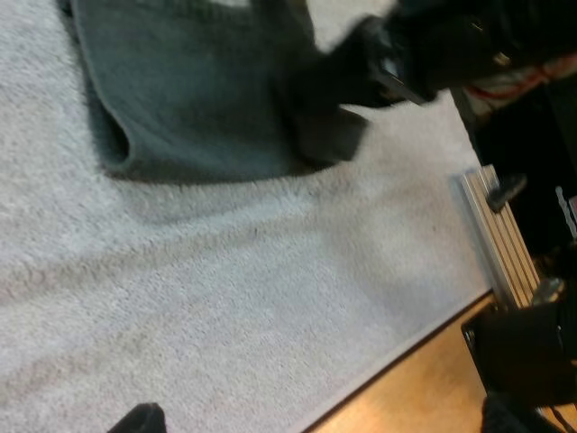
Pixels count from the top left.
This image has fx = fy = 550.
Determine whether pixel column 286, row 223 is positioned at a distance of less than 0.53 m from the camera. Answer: Yes.
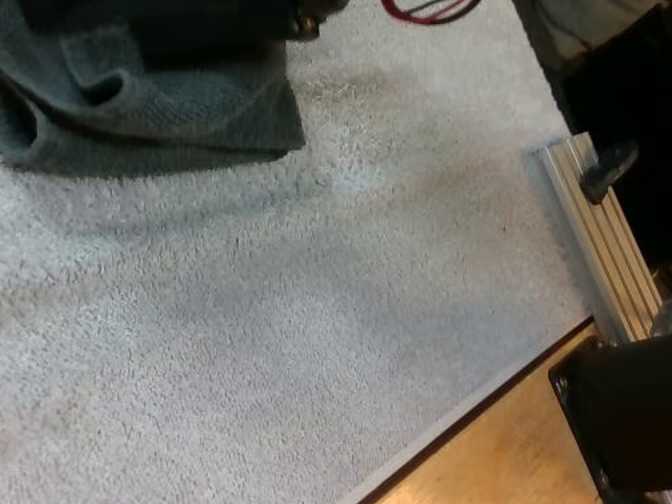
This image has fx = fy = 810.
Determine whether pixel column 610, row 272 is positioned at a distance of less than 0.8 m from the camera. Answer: Yes.
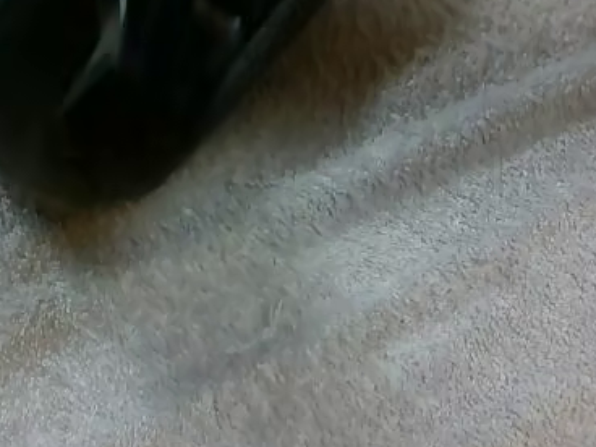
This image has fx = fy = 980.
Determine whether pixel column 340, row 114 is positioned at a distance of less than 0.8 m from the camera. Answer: Yes.
